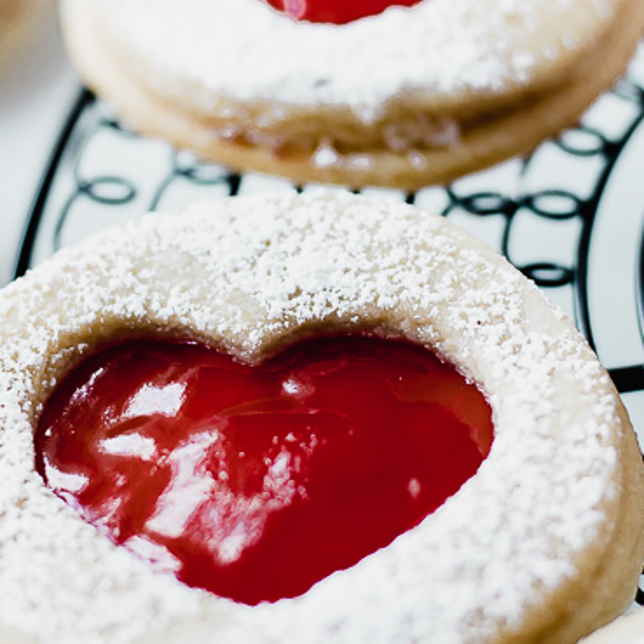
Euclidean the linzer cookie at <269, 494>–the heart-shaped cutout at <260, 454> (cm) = 0.4
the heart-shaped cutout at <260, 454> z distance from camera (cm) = 22.4
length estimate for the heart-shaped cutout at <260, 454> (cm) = 4.0
